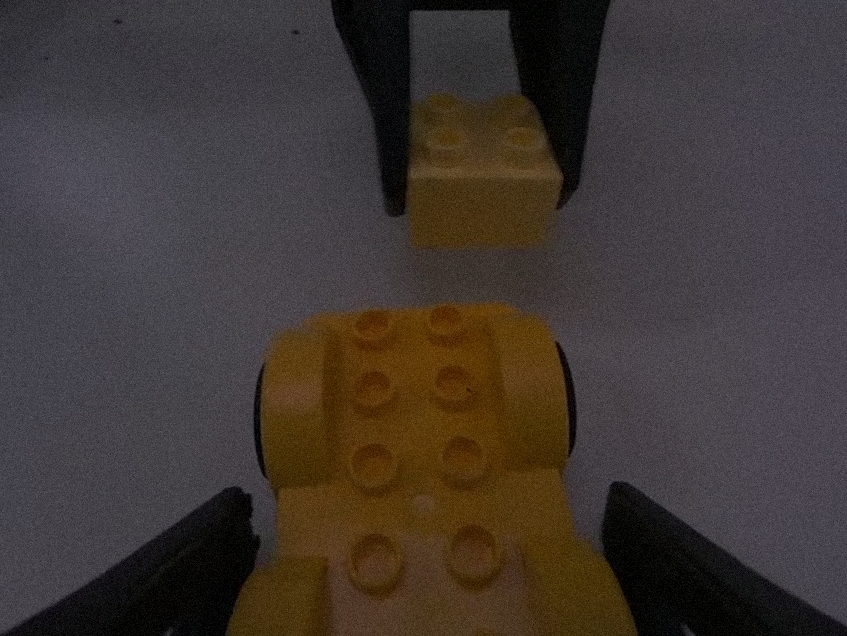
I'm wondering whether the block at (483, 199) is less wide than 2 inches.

yes

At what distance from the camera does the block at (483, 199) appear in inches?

around 4.3 inches

